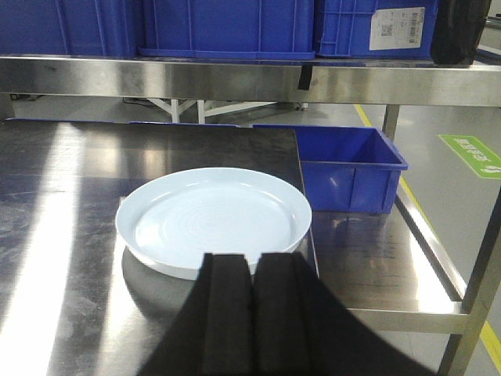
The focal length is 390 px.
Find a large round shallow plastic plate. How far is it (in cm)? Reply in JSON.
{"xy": [186, 215], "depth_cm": 39.5}
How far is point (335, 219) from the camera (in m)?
1.138
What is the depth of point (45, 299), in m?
0.291
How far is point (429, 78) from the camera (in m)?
0.597
